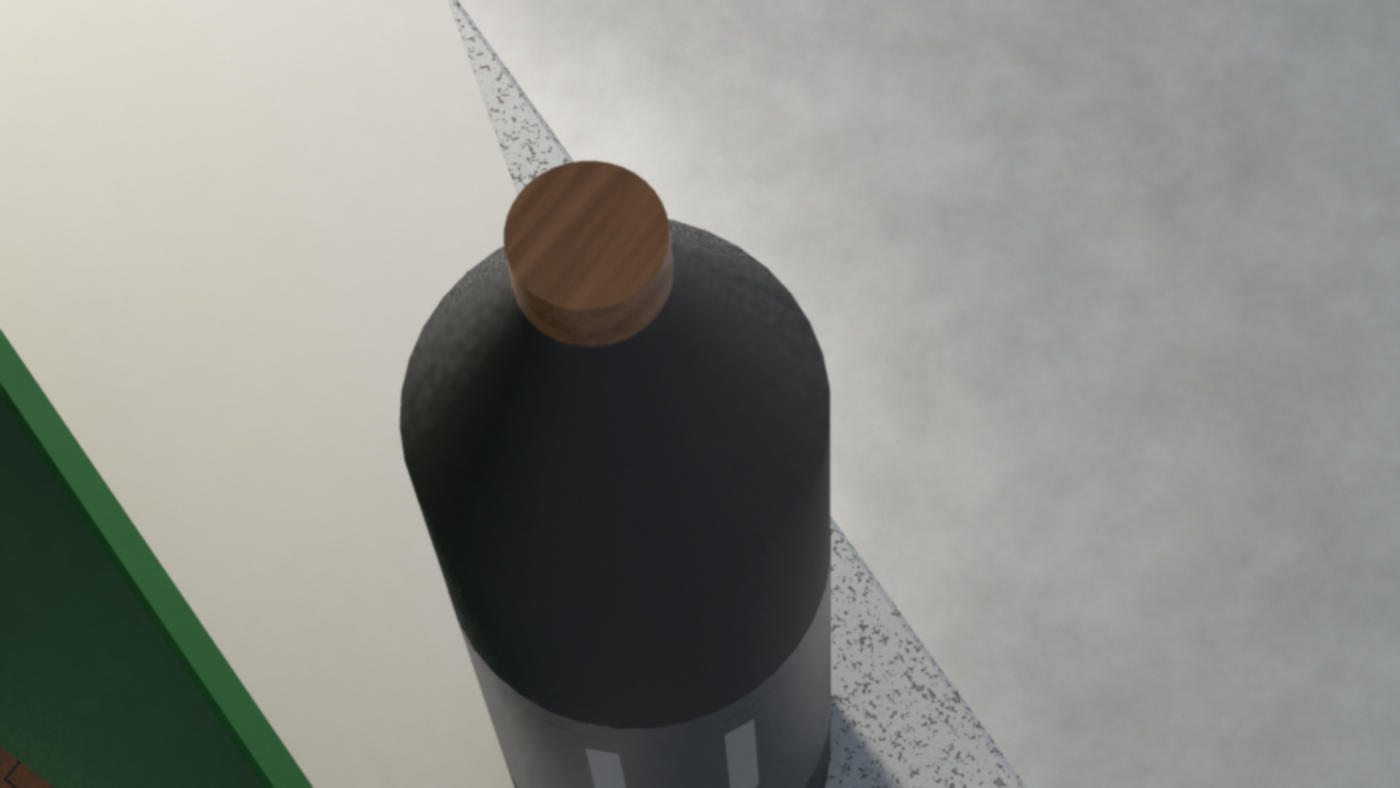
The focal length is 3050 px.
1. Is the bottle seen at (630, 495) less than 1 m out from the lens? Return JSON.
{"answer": true}
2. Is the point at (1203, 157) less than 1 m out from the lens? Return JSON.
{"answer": false}
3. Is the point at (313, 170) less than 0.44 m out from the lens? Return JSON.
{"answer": false}
